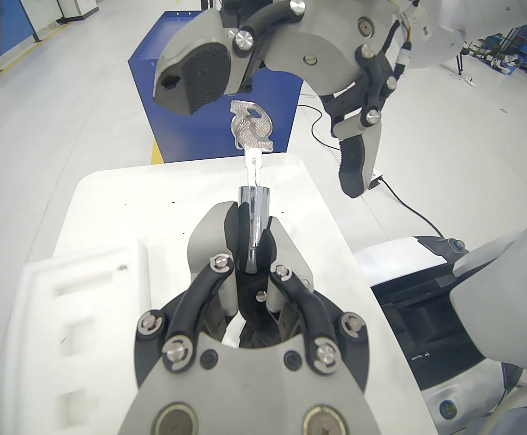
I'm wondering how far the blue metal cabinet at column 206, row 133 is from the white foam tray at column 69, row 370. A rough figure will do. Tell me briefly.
~56 centimeters
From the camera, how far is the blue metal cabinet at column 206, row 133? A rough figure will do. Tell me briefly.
About 55 centimeters from the camera.
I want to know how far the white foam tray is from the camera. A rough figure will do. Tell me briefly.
Depth: 24 centimeters.
